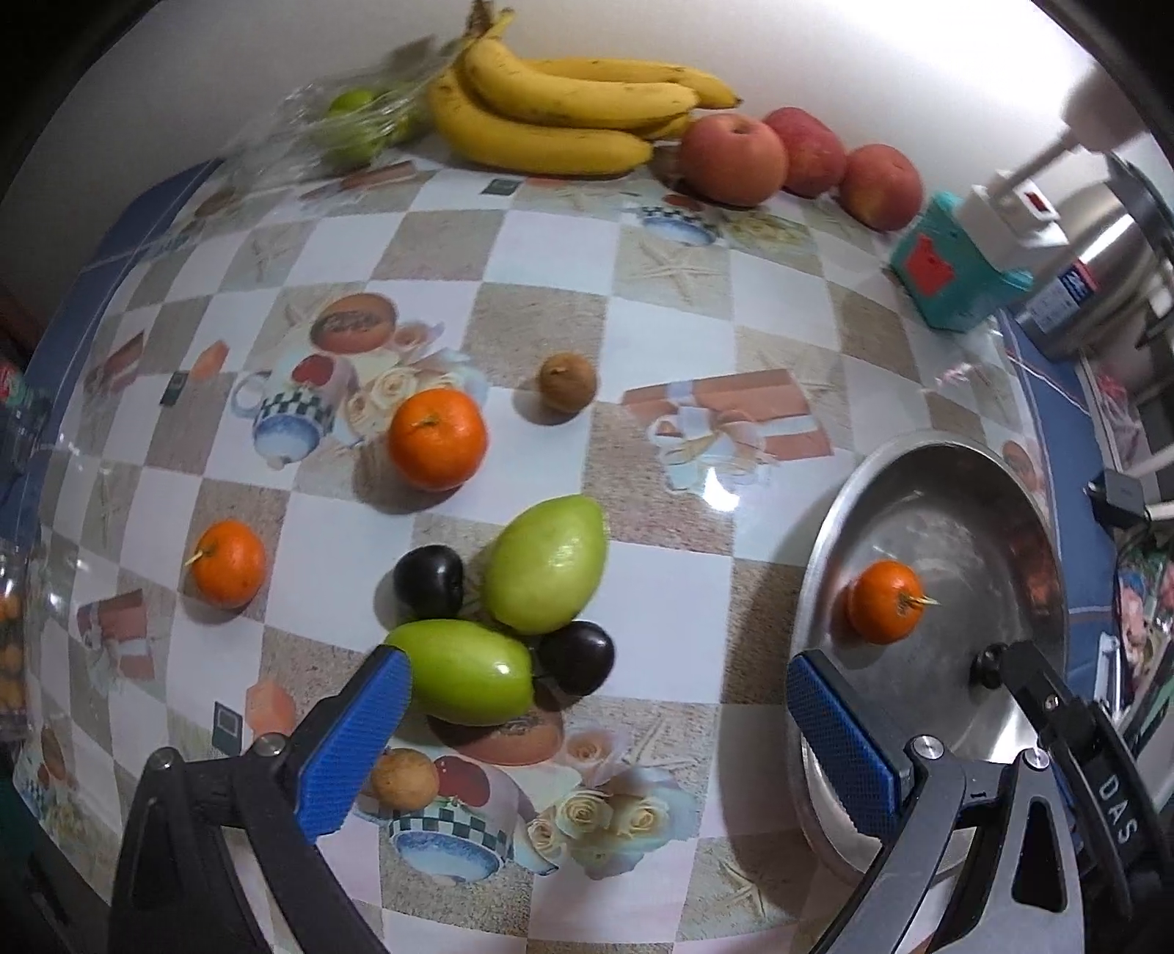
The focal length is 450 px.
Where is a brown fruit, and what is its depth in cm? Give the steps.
Location: (569, 382)
Edges: (545, 360), (589, 404)
Apparent size = √((589 − 545)² + (404 − 360)²) = 62 px
True size ≈ 2.5 cm
Depth = focal length × true size ÷ apparent size = 450 × 2.5 ÷ 62 = 18.1 cm
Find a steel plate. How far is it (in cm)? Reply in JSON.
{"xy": [931, 501], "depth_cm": 19.4}
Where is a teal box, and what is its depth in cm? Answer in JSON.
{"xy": [935, 263], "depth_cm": 20.5}
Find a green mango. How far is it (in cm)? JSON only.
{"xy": [470, 674], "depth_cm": 13.3}
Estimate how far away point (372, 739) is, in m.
0.081
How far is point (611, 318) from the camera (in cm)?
20.6
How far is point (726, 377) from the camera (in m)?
0.204
